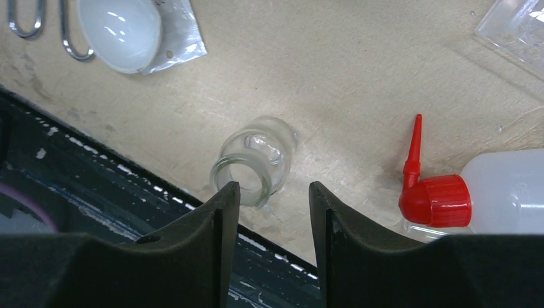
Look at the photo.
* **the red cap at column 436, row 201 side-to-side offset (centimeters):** right 10.0
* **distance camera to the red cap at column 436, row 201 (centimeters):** 17.0
